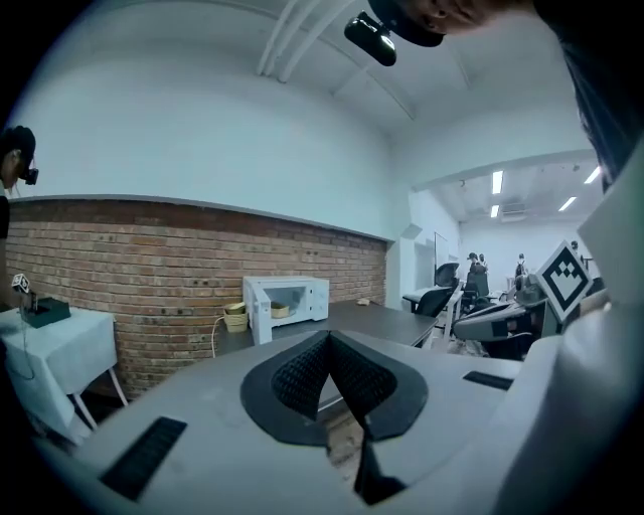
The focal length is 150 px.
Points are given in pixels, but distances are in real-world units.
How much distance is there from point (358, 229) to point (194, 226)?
125.1cm

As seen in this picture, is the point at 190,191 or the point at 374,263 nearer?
the point at 190,191

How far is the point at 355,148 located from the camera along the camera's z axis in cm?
138.5

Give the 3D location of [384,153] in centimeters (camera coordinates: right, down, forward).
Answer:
(81.6, -136.9, 172.9)

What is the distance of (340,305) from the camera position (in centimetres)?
122.7

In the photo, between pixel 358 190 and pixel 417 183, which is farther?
pixel 417 183

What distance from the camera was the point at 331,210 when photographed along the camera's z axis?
117.3cm

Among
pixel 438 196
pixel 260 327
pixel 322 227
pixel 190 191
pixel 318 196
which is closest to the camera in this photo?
pixel 260 327

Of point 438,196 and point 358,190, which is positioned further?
point 438,196

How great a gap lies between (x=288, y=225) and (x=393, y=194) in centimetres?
141.6

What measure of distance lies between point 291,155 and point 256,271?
858mm

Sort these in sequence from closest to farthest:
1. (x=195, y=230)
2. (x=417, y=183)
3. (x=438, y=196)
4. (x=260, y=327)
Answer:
(x=260, y=327)
(x=195, y=230)
(x=417, y=183)
(x=438, y=196)

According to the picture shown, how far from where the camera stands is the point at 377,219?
1528 mm

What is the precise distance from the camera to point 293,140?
38.45 inches

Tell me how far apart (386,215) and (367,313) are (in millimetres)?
1141

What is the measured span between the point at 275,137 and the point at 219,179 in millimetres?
515

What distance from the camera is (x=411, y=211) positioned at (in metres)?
1.569

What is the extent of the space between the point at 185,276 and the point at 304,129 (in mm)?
1374

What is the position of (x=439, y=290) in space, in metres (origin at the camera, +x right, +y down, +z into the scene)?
(0.813, 0.248, 0.905)

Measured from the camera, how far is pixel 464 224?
14.567ft

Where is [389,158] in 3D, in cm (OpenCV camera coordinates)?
(91.6, -134.9, 180.0)

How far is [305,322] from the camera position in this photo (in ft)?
2.727

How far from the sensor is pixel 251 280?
0.735 meters
